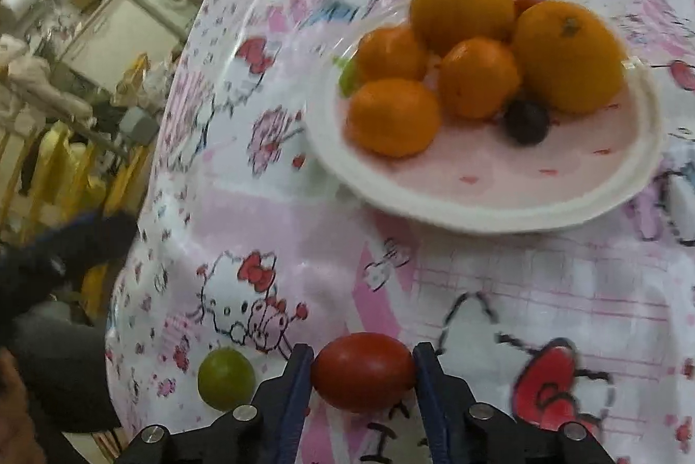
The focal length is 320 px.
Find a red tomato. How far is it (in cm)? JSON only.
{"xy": [363, 372], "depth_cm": 10.9}
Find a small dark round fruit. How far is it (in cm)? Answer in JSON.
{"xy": [524, 119], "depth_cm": 12.6}
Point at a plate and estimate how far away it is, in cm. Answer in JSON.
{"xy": [472, 182], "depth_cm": 13.8}
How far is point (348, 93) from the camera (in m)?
0.169
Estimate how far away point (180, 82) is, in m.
0.291
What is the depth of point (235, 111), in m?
0.197
